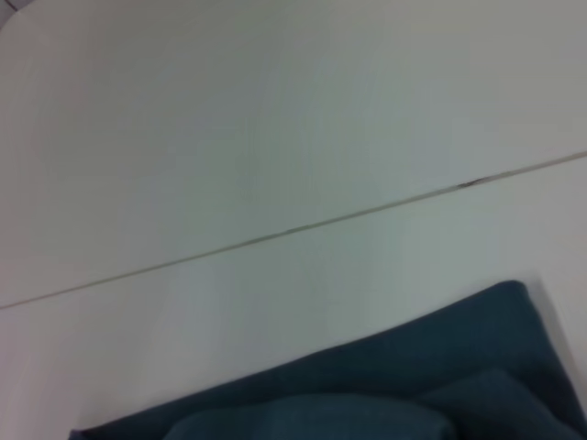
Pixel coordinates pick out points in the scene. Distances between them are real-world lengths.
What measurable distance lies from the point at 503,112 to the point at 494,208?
0.216 ft

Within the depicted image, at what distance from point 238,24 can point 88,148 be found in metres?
0.190

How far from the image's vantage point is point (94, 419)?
350mm

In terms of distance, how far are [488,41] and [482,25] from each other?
0.017 m

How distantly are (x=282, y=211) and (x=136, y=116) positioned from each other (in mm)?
241

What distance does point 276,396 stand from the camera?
0.959ft

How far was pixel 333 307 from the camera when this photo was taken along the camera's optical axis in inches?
12.06

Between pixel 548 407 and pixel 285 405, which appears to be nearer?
pixel 548 407

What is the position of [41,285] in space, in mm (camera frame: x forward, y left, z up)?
(461, 211, -52)

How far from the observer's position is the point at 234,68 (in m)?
0.495

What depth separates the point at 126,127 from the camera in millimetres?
533

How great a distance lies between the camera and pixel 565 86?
31.0 cm

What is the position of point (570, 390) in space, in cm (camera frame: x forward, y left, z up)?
(22.6, -11.0, -6.8)

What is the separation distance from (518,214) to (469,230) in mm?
25

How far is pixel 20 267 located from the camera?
1.620ft

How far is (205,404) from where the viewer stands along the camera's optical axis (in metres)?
0.312

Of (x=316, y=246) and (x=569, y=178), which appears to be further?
(x=316, y=246)

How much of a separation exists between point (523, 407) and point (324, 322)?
111mm

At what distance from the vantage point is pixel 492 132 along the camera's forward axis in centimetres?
31.7

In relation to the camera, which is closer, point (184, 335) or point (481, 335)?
point (481, 335)

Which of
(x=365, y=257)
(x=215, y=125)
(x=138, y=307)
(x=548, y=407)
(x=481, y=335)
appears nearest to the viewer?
(x=548, y=407)

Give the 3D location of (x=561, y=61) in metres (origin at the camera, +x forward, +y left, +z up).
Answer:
(0.320, -0.150, 0.092)

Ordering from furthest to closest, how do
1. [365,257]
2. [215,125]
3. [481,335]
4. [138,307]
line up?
[215,125] > [138,307] > [365,257] > [481,335]
